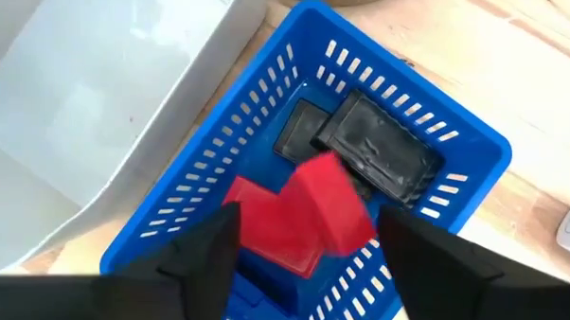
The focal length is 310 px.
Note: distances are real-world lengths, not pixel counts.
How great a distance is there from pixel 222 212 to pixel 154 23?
0.154 metres

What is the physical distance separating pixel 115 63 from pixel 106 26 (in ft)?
0.081

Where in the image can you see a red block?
(304,218)

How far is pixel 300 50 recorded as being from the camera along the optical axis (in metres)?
0.153

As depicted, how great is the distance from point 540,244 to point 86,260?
0.277m

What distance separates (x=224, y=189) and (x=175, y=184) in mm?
52

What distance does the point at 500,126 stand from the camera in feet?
0.612

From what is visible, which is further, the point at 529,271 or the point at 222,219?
the point at 222,219

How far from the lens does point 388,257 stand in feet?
0.317

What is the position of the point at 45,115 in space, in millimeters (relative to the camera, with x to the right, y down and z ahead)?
(-151, -28, 190)

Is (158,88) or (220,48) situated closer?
(220,48)

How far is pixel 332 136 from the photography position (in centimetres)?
15.6

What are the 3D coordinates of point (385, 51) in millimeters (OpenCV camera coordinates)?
(44, -47, 133)

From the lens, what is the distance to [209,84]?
0.165 metres

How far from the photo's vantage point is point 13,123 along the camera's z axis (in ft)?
0.623

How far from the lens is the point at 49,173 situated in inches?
7.42

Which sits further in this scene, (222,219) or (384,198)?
(384,198)

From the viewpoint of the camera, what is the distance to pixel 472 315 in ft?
0.199
